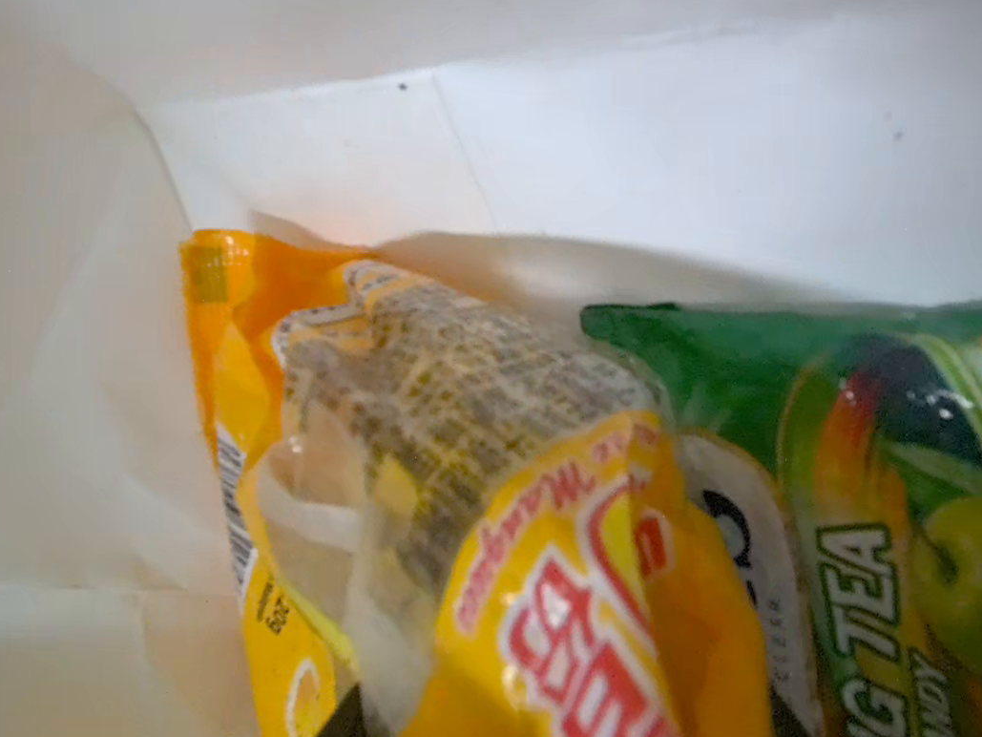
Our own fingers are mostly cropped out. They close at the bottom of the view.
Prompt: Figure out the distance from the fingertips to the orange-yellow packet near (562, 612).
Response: Around 37mm to the orange-yellow packet near (562, 612).

